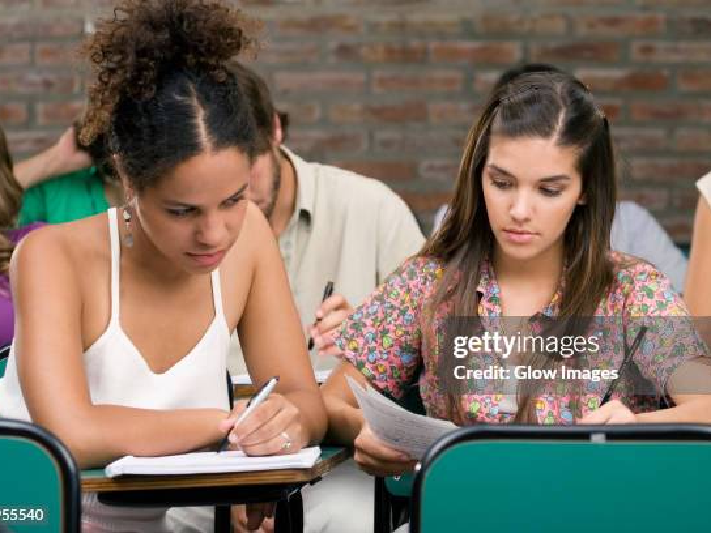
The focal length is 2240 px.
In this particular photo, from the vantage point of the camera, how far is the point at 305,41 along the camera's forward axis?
765cm

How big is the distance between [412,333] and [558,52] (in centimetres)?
364

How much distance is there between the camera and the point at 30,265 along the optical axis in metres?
3.75

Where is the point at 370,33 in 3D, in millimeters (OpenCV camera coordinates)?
(51, -796, 7640)

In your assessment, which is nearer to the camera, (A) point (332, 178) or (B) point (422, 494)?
(B) point (422, 494)

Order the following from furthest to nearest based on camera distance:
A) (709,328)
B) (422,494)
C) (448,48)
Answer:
(448,48)
(709,328)
(422,494)

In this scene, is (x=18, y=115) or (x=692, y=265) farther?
(x=18, y=115)

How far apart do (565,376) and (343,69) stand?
3.87 meters

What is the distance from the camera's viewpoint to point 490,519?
294 cm

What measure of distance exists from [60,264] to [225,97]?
0.40m

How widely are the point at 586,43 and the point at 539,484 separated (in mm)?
4833

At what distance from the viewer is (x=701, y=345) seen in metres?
3.85

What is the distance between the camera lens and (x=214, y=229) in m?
3.61

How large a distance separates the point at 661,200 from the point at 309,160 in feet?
4.02

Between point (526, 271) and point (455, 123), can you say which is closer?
point (526, 271)

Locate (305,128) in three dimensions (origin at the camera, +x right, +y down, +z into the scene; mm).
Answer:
(-172, -473, 7680)

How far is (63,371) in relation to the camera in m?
3.60

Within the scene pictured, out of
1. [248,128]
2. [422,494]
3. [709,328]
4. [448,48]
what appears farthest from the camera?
[448,48]

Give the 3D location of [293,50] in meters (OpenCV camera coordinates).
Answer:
(-0.21, -0.74, 7.65)

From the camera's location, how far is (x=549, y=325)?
13.0ft

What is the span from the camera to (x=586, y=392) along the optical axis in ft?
12.8

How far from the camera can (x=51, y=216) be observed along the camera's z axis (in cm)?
719

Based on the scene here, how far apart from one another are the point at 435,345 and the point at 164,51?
756mm
